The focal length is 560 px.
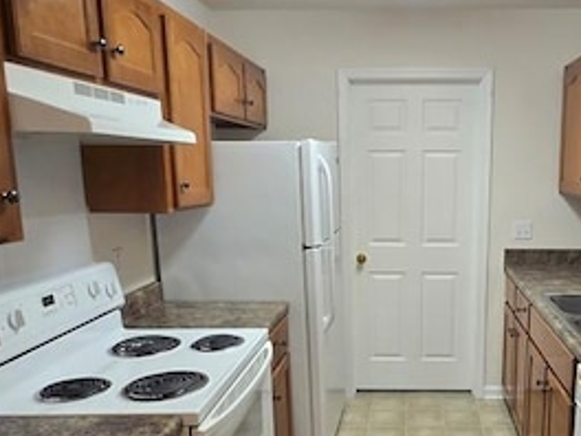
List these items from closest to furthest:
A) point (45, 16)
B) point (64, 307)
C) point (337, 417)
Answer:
point (45, 16) → point (64, 307) → point (337, 417)

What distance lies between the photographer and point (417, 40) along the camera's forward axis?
337 centimetres

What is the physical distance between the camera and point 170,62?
2318mm

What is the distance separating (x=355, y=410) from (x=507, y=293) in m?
1.23

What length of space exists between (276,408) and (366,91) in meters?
2.02

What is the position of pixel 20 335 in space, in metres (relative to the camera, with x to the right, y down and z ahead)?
(-0.74, 0.35, 1.80)

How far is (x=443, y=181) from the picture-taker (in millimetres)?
3474

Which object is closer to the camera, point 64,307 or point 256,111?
point 64,307

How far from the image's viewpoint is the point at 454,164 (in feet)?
11.3

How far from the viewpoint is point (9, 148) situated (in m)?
1.50

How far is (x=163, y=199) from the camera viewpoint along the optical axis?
227cm

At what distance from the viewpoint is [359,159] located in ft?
11.7

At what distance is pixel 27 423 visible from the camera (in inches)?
58.9

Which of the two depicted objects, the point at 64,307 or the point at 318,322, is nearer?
the point at 64,307

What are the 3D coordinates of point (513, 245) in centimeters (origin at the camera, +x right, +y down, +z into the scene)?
(142, 18, 330)

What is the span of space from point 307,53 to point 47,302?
218 centimetres

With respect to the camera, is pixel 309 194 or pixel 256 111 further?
pixel 256 111

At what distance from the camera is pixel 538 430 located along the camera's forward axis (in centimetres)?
229

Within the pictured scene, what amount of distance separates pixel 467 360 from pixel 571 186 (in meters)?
1.36

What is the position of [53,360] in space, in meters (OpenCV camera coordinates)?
(-0.71, 0.46, 1.94)

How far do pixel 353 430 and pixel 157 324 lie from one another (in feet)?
4.72

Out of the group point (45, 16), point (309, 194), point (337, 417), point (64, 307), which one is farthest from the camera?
point (337, 417)

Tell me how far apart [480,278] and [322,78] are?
5.20 ft
